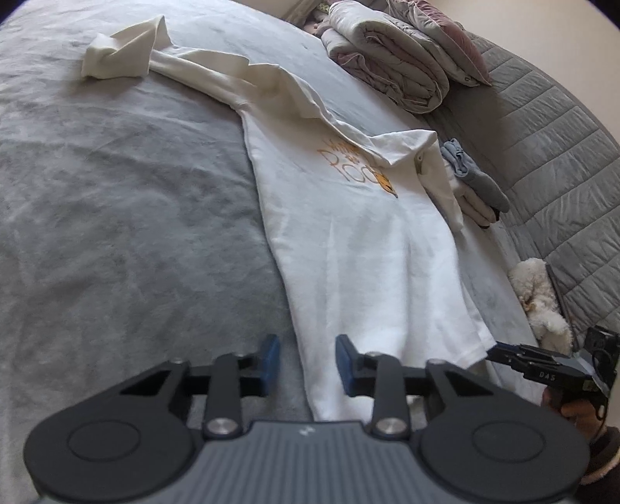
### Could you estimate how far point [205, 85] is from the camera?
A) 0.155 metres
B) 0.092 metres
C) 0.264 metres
C) 0.264 metres

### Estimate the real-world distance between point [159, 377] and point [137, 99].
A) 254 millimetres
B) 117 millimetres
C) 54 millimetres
A) 254 millimetres

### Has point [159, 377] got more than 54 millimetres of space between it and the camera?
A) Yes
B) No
A) Yes

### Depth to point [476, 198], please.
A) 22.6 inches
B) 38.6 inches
A) 22.6 inches

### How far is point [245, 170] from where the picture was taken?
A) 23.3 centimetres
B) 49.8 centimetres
A) 23.3 centimetres

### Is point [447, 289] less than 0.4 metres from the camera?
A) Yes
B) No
A) Yes

